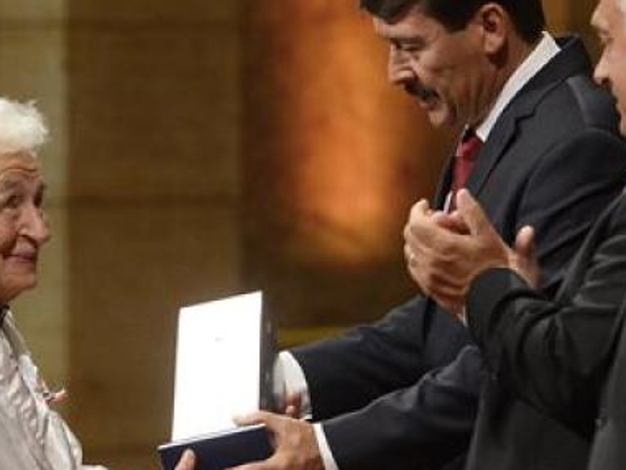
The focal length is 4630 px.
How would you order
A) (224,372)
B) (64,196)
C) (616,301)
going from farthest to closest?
(64,196), (224,372), (616,301)

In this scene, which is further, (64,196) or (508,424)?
(64,196)

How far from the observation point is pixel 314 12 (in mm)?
12745

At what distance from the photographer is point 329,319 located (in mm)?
12858

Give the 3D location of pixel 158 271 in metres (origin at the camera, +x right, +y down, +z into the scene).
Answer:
(-0.41, 0.10, 12.19)

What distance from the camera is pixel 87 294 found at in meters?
12.1

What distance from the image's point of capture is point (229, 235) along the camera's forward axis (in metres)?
12.4

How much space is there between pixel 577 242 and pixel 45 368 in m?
5.02

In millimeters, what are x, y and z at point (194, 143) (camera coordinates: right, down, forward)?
(-314, -242, 12261)

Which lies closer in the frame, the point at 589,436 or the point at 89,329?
the point at 589,436

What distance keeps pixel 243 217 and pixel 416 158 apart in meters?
0.56

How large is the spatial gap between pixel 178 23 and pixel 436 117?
451 cm

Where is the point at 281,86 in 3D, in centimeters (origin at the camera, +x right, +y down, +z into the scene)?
(-9, -41, 1275)

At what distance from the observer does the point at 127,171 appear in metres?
12.1

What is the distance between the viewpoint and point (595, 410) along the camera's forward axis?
6133 millimetres

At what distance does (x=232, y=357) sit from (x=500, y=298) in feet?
3.56

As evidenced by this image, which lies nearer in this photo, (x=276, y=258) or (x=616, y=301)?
(x=616, y=301)

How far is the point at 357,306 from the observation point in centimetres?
1292

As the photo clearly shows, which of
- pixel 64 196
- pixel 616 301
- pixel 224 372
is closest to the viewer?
pixel 616 301

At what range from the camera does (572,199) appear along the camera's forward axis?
7126 mm

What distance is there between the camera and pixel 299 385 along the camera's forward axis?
27.3ft

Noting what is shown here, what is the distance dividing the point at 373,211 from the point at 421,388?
17.8ft

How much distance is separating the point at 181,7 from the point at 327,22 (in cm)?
67
